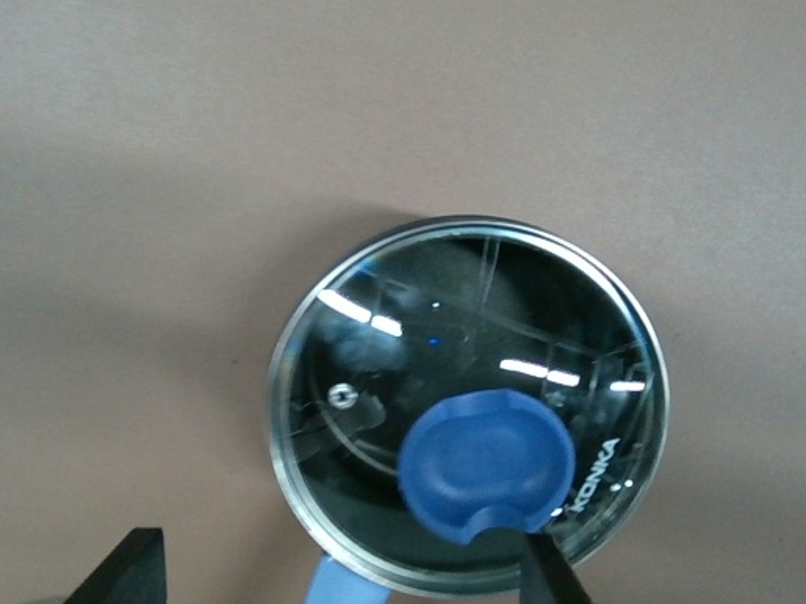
How much more must the gripper move forward for its fingers to be level with the lid at x=451, y=307? Measure in inches. Use a full sentence.
Answer:
The along-axis distance from the fingertips to the lid at x=451, y=307 works out to 5.6 inches.
What is the two-direction offset between the gripper axis and the lid at x=451, y=307? Measure in inches. Use a full sentence.
Answer:
In the plane perpendicular to the gripper's axis, the tool must move to align with the lid at x=451, y=307 by 1.7 inches to the right and 2.6 inches up.
